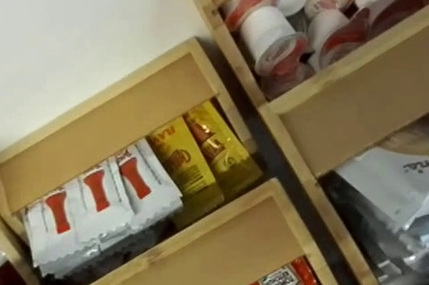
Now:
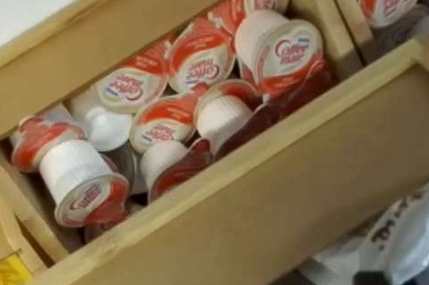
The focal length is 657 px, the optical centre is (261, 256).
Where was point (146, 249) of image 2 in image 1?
[354, 80]
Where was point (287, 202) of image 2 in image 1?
out of view
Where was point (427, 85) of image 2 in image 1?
out of view
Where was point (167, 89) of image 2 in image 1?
out of view
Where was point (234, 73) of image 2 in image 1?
out of view
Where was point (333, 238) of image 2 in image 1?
out of view
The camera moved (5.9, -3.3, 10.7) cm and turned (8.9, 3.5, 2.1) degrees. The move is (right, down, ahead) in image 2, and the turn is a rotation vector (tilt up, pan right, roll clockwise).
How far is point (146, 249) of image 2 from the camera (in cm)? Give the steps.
In image 1: (354, 80)
Lens distortion: small
With the camera's turn undone = (354, 80) rotated by (-8.9, -3.5, -2.1) degrees = (307, 184)
Disparity in x = 307 - 146 = 161 px
Pixels from centre = 307 - 261 = 46 px
Depth = (focal length * move right - pixels from centre * move ahead) / disparity = (657 * 5.9 - 46 * 10.7) / 161 = (3876.3 - 492.2) / 161 = 3384.1 / 161 = 21.0 cm
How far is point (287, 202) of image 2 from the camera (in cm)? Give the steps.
In image 1: out of view, so can't triangulate
Depth by eye ~ 20.8 cm
